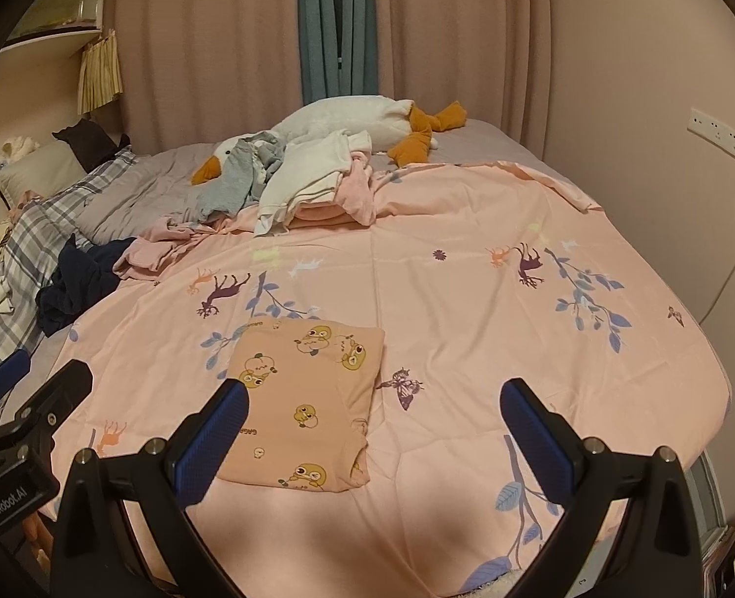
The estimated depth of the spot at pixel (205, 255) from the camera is 62.7 centimeters.
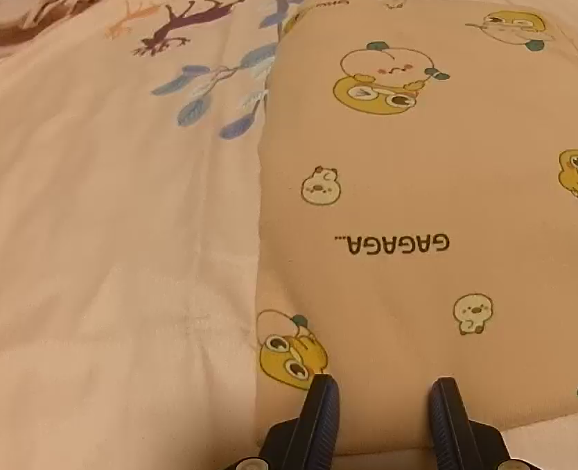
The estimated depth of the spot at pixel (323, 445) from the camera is 8.7 centimeters.
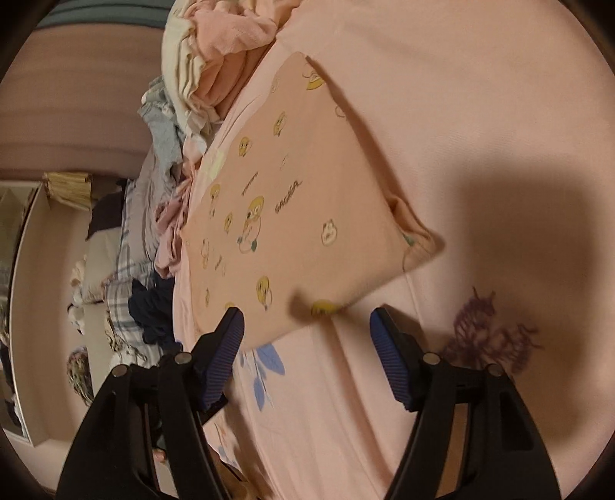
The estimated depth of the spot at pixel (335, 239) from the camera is 12.6 centimeters.
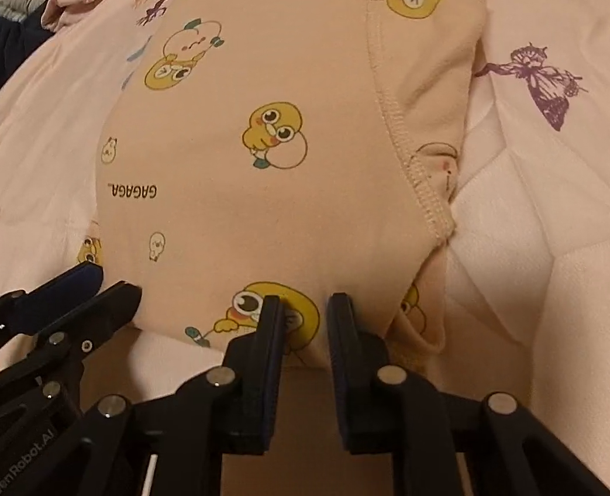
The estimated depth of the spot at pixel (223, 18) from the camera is 15.9 centimeters.
